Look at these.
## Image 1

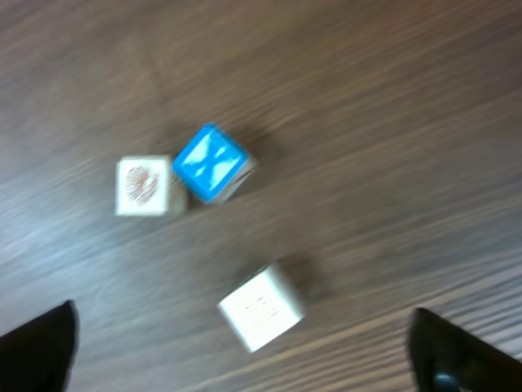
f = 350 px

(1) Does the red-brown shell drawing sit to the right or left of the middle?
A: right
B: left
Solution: B
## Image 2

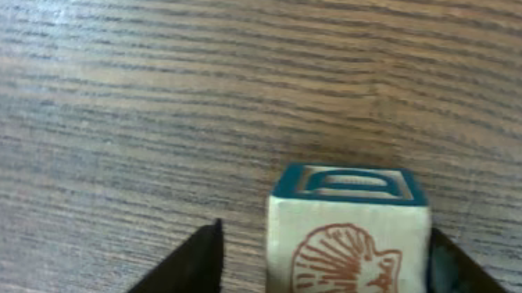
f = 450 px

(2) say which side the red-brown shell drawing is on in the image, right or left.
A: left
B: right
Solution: B
